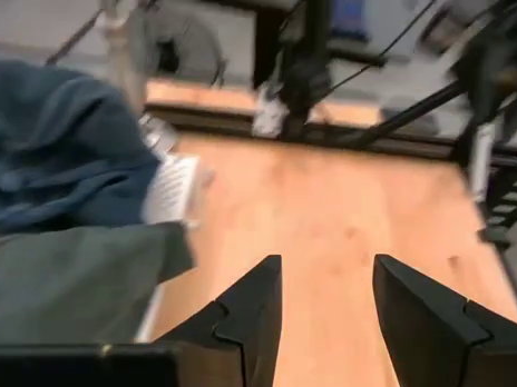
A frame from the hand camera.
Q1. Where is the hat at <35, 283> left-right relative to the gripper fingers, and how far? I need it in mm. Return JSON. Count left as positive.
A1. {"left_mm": 181}

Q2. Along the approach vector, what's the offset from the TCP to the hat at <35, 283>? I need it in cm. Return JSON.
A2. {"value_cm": 10.7}

